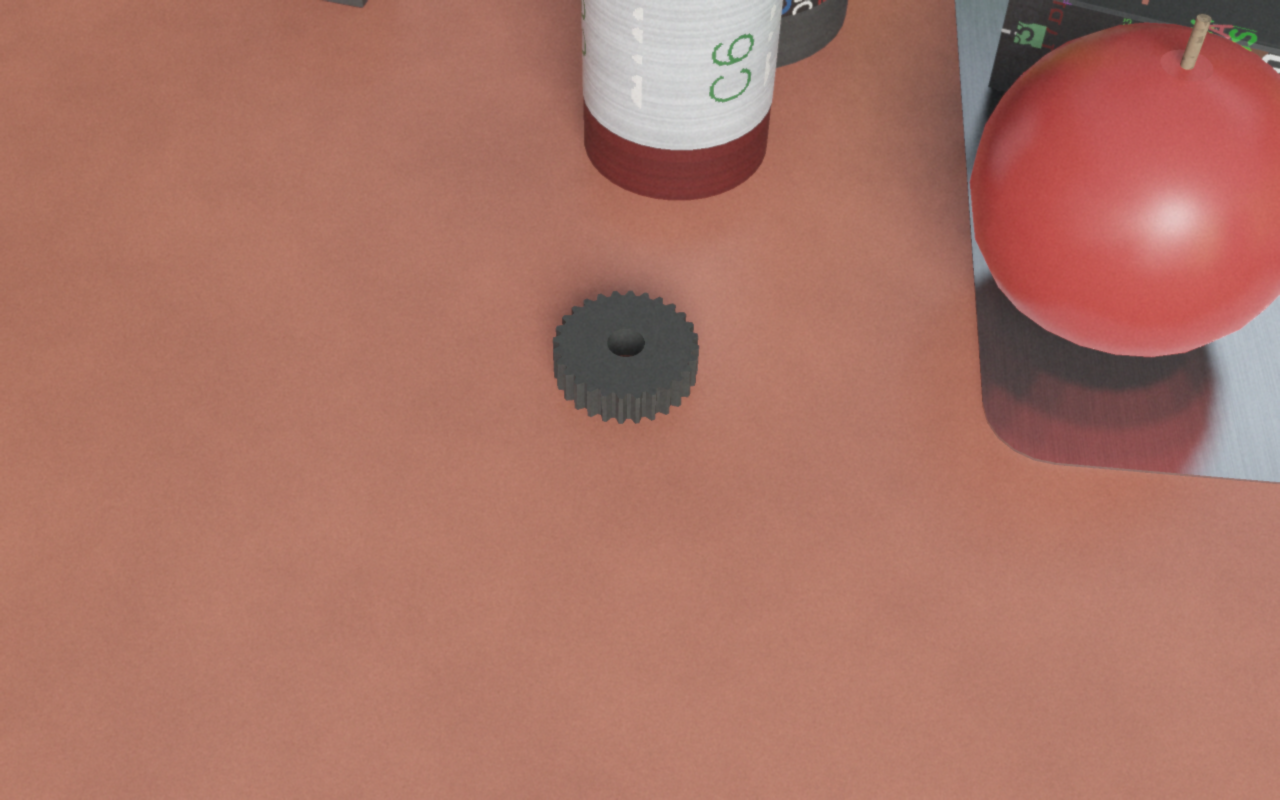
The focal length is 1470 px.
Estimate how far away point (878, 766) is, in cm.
24.3
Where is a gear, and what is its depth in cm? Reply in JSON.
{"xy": [625, 378], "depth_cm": 28.7}
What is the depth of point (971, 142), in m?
0.346
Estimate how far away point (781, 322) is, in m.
0.308
